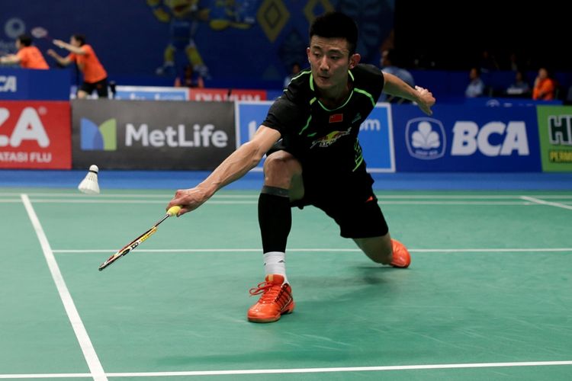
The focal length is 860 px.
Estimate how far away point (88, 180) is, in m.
3.51
